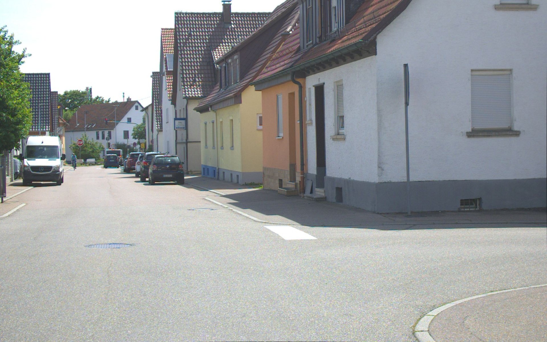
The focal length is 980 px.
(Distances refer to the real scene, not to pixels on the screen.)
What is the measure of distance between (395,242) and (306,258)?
2.18 metres

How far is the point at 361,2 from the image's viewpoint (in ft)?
85.0

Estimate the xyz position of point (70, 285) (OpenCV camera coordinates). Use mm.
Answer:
(-2271, 1316, 11005)

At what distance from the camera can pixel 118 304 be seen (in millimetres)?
9714

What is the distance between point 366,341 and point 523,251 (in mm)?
6810

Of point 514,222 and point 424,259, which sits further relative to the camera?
point 514,222

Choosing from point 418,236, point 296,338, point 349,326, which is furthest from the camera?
point 418,236

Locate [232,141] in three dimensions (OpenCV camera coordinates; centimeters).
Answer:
(-189, -127, 4766)

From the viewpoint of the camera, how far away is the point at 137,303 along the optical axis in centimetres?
984

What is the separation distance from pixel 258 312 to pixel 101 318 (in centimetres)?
151

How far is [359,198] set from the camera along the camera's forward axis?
77.2 ft

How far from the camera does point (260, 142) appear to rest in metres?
41.4

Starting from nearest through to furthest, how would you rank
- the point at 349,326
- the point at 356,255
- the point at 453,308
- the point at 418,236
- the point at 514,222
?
the point at 349,326 < the point at 453,308 < the point at 356,255 < the point at 418,236 < the point at 514,222

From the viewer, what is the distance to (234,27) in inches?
2678

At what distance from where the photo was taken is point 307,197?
2884cm

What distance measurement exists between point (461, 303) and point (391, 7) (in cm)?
1392

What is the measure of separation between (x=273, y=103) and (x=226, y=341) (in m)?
27.4

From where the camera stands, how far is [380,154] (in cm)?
2180

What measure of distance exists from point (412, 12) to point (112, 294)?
1282 centimetres

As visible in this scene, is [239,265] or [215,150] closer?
[239,265]

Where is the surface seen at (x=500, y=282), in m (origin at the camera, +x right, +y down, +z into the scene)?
(2.69, 1.34, 11.46)

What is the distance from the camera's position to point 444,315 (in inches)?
367

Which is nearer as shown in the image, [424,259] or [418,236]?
[424,259]
